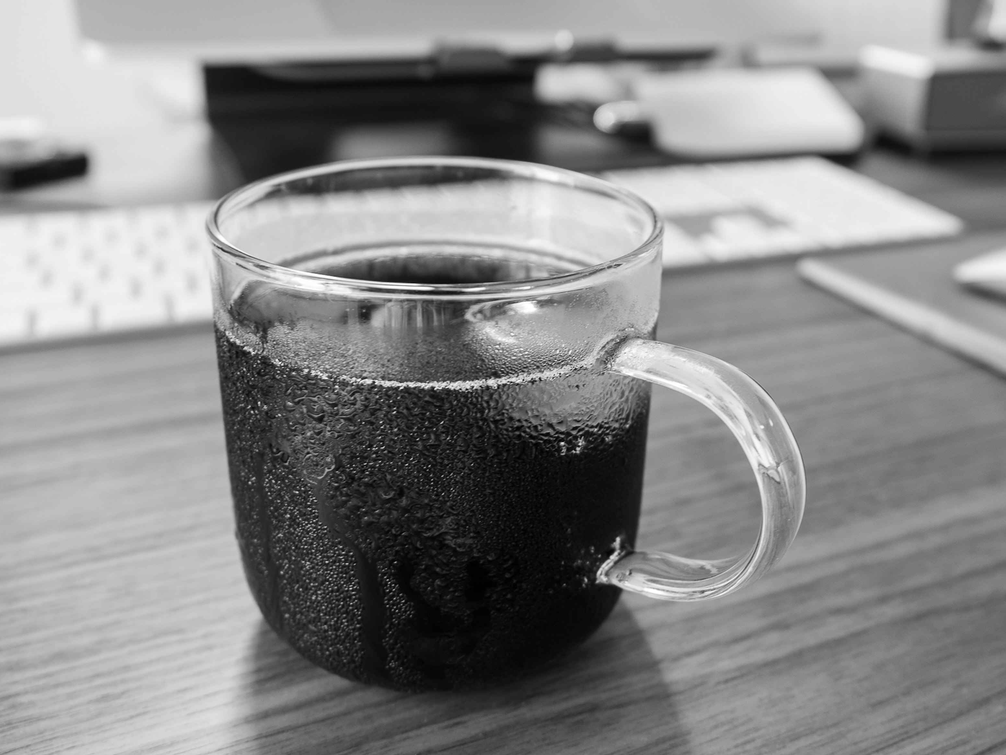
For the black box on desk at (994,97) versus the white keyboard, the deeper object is the black box on desk.
